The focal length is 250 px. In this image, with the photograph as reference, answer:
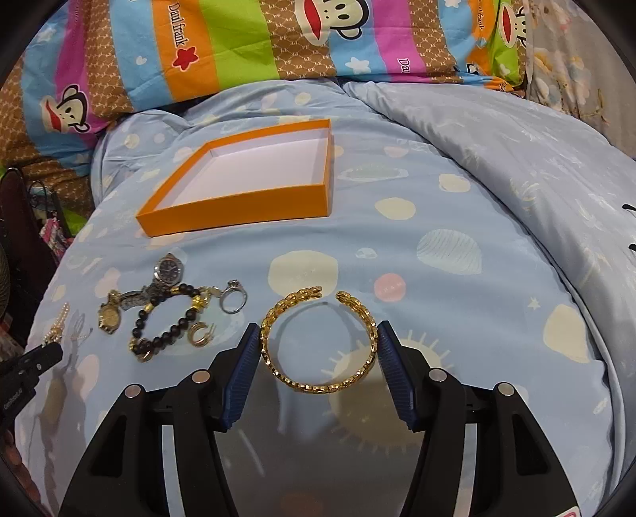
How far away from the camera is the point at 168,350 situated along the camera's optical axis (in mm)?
138

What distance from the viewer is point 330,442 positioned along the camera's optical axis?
0.313 ft

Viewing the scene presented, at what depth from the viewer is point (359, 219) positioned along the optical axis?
191 mm

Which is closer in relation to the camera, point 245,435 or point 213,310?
point 245,435

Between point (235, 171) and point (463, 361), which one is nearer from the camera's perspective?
point (463, 361)

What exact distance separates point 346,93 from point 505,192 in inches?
20.19

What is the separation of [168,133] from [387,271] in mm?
661

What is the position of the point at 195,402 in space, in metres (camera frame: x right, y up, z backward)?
(-0.038, -0.041, -0.060)

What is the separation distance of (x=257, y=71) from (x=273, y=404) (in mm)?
659

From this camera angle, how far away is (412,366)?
0.263 feet

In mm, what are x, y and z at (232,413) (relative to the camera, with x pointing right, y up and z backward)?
(-28, -47, -66)

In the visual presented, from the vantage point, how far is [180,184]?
0.28 metres

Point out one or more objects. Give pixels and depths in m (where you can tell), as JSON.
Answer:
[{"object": "gold chain-link open bangle", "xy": [318, 340]}, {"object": "shallow orange cardboard box", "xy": [239, 211], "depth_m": 0.201}]

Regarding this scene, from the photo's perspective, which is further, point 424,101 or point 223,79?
point 223,79

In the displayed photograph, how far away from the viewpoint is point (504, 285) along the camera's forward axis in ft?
0.43

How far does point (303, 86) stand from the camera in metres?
0.43

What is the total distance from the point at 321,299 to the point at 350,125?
0.31m

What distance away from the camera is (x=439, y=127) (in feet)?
0.86
